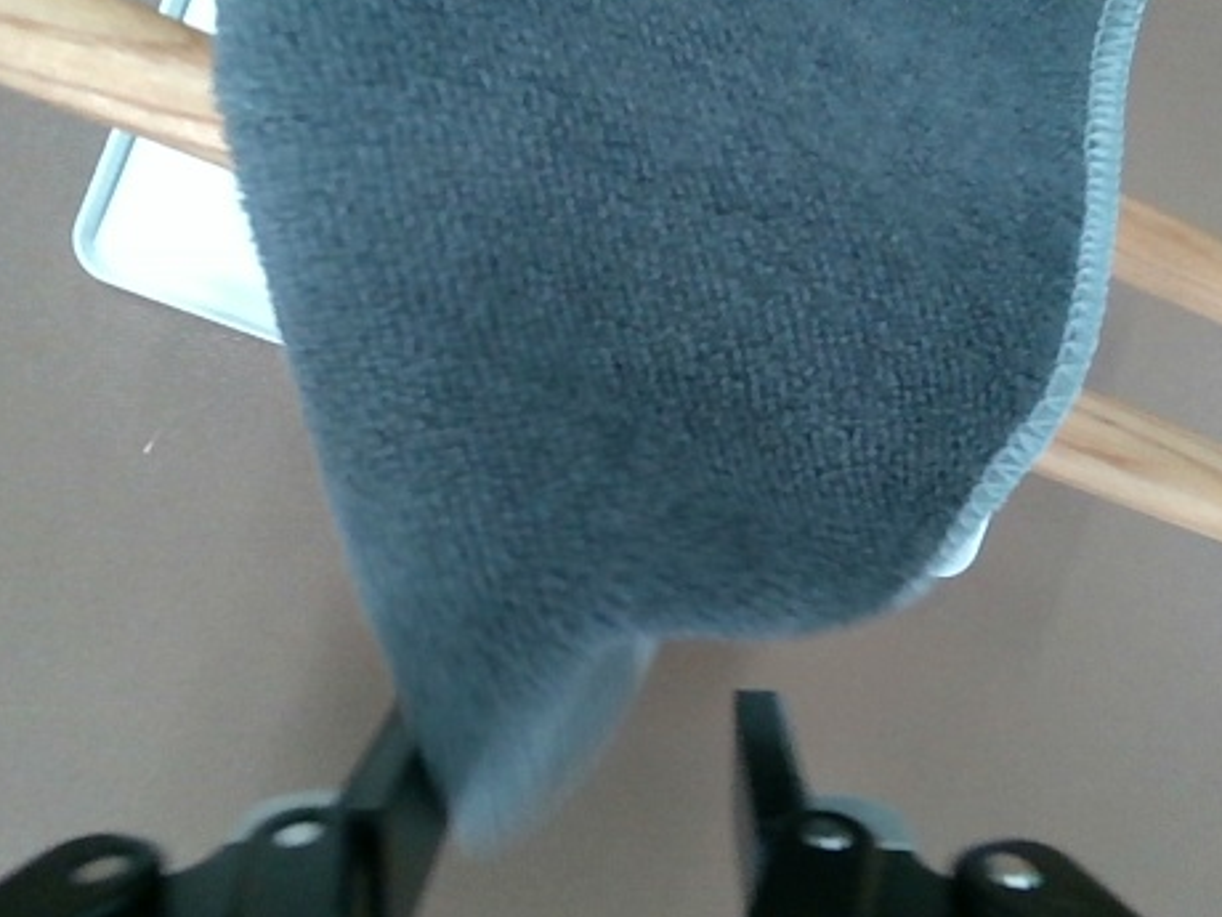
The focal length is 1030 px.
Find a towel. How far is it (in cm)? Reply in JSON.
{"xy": [649, 237], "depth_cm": 12.2}
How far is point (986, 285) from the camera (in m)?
0.13
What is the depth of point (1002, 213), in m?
0.13
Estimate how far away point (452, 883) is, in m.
0.26
